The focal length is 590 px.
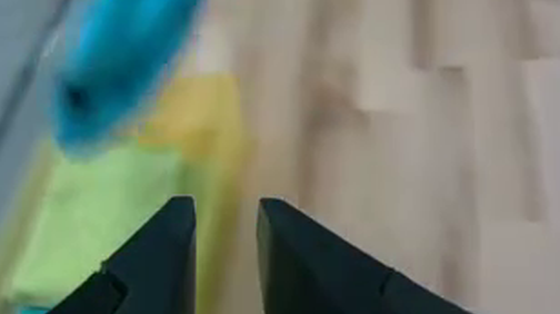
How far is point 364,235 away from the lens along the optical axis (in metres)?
0.469

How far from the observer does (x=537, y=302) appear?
0.413 meters

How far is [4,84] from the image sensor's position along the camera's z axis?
2.188m

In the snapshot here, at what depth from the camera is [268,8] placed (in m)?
0.661

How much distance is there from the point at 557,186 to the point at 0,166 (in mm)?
1850

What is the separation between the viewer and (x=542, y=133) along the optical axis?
485 millimetres

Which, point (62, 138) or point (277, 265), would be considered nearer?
point (277, 265)

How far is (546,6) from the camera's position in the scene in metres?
0.559

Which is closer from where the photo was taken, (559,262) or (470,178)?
(559,262)

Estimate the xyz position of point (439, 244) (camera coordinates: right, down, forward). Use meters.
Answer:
(0.110, 0.061, 0.451)

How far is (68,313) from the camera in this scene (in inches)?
2.45

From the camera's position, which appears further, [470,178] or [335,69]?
[335,69]

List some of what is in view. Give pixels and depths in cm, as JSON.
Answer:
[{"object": "lime green towel", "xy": [93, 215], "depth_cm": 47.3}]

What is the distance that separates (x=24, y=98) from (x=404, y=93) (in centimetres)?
189.3

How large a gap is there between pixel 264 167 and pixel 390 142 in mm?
108

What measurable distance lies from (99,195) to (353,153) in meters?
0.217

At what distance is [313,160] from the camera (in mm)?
522

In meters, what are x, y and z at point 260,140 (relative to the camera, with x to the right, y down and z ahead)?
(-0.020, -0.016, 0.550)
